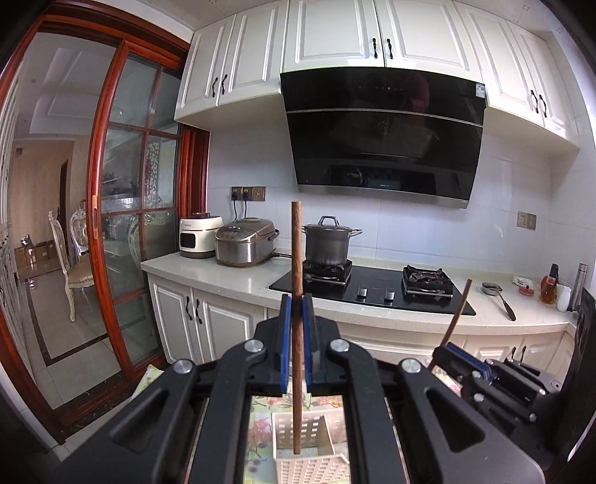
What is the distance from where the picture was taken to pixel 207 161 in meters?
1.487

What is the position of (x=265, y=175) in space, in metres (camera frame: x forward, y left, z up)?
(1.359, 0.193, 0.424)

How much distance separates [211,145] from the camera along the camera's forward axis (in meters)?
1.462

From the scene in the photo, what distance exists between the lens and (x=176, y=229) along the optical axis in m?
1.477

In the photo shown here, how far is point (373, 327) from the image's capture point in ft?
2.273

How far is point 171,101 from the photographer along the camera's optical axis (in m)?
1.176

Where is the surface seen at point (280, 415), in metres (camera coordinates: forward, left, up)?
(0.256, 0.023, -0.239)

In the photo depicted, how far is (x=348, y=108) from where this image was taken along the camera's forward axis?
0.838 m

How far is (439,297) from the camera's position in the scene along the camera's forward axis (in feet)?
2.537

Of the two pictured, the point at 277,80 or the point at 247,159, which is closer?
the point at 277,80

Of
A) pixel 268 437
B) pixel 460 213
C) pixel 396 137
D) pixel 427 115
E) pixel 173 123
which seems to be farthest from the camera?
pixel 173 123

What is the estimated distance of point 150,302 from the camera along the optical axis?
129.8cm

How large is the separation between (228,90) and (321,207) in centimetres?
82.7

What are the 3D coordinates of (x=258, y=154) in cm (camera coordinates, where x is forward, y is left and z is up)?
(135.0, 23.9, 56.8)

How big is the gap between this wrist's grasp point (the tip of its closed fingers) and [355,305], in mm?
657

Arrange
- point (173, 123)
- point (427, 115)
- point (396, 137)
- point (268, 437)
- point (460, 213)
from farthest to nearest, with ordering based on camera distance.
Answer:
point (173, 123), point (460, 213), point (396, 137), point (427, 115), point (268, 437)

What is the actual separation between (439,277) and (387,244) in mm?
382

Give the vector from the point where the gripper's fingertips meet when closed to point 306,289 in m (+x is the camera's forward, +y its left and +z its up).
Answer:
(0.734, -0.038, -0.134)

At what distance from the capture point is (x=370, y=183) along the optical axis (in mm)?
1046

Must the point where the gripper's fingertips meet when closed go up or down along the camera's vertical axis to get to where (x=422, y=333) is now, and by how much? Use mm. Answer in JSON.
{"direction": "down", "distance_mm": 257}

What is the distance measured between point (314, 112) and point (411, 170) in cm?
51.1

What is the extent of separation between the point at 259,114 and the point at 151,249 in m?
1.081

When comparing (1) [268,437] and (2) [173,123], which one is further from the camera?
(2) [173,123]

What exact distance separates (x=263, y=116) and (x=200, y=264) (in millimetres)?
895

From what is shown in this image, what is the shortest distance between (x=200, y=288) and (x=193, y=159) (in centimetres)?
102.6

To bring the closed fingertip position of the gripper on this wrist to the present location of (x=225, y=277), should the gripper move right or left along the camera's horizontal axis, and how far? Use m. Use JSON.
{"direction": "left", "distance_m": 0.309}

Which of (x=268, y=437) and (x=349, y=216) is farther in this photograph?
(x=349, y=216)
